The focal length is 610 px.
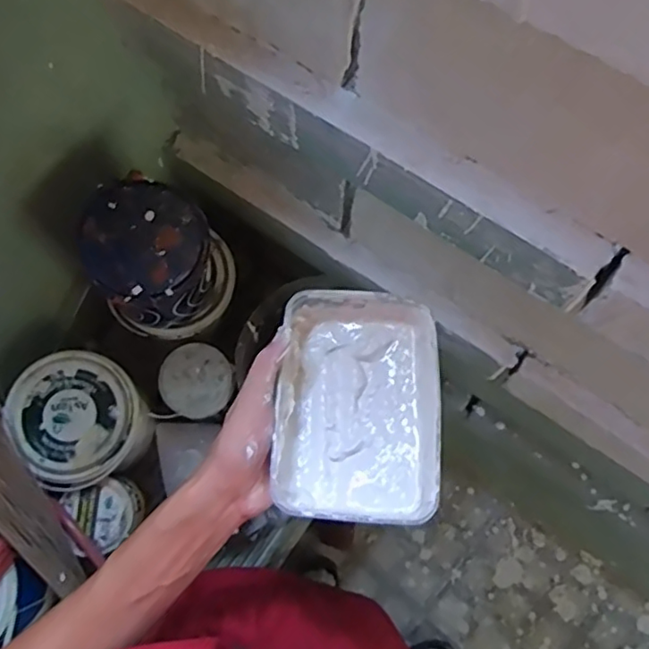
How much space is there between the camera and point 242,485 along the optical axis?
0.412 meters

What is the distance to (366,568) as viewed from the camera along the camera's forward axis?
145.4 cm

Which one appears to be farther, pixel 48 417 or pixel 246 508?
pixel 48 417

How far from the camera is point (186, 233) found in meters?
0.722

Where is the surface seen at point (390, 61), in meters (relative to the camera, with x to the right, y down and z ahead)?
(0.057, -0.229, 0.527)

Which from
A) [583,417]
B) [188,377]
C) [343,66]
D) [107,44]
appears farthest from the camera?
[188,377]

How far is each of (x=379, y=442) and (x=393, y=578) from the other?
3.657ft

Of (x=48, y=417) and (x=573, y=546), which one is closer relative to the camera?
(x=48, y=417)

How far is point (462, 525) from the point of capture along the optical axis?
146.0cm

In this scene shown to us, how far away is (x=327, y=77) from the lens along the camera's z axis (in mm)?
585

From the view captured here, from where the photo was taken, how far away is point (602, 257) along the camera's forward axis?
0.534 meters

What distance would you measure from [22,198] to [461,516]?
3.913 feet

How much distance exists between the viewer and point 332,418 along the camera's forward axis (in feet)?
1.526

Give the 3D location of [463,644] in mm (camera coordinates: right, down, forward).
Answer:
(314, 725, 1383)

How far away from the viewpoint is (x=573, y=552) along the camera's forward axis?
4.741ft

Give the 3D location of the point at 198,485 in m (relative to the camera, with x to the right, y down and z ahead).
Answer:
(-0.084, 0.108, 0.404)

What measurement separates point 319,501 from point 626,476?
0.713 m

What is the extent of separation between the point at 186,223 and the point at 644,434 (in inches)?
24.31

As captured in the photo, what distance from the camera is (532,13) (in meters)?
0.352

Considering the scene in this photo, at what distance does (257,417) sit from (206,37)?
1.420ft

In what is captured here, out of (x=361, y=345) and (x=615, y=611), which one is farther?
(x=615, y=611)

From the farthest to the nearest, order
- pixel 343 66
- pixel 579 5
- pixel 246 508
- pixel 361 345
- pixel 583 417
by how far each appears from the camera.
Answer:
pixel 583 417
pixel 343 66
pixel 361 345
pixel 246 508
pixel 579 5

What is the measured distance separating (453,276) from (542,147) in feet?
0.970
